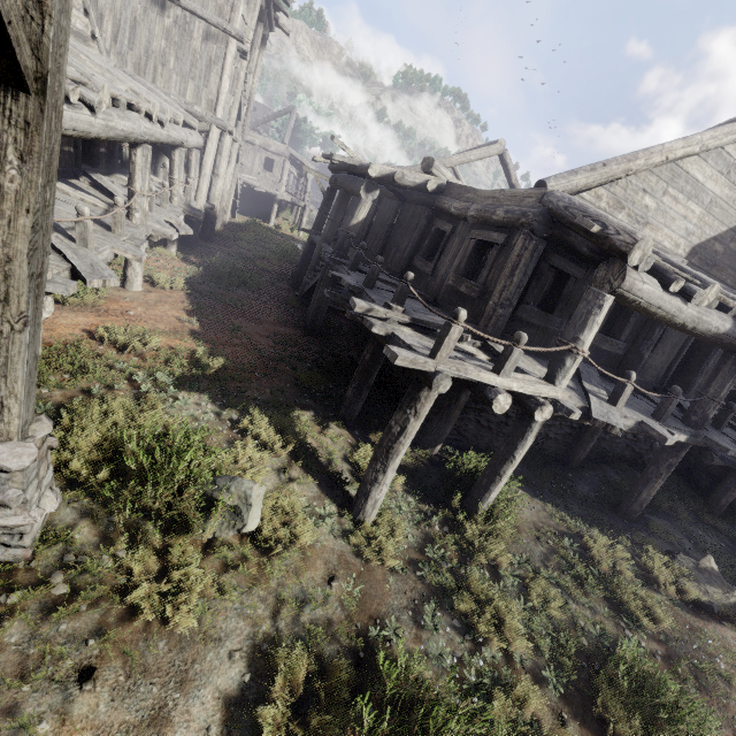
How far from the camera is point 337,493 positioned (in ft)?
20.8

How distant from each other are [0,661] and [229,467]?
9.23 ft

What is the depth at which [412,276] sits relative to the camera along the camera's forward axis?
6977mm

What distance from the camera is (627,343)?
9391mm

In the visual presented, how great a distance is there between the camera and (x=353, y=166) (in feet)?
37.1

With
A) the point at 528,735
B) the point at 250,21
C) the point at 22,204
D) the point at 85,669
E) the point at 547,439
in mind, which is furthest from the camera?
the point at 250,21

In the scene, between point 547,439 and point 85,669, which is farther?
point 547,439

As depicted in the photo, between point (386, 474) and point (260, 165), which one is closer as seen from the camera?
point (386, 474)

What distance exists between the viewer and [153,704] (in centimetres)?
326

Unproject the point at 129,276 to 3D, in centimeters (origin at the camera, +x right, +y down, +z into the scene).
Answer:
(-616, -236, 949)

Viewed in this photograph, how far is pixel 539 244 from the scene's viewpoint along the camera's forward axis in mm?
7219

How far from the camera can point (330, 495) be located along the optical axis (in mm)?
6227

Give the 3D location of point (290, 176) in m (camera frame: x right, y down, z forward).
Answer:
(-9.77, -24.10, 46.31)

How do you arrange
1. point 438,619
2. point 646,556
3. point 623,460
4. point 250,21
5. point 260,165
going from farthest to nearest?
point 260,165, point 250,21, point 623,460, point 646,556, point 438,619

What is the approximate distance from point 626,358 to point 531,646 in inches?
298

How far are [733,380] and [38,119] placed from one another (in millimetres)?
11223

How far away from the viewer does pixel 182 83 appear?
13.3 meters

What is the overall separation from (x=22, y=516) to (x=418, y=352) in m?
4.65

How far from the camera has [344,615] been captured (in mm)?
4676

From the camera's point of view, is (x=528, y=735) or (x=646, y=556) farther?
(x=646, y=556)

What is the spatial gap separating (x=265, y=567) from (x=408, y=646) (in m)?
2.06

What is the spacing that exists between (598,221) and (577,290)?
104 inches

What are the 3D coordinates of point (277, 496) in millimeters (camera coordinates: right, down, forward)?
(-1345, 1911, 5484)
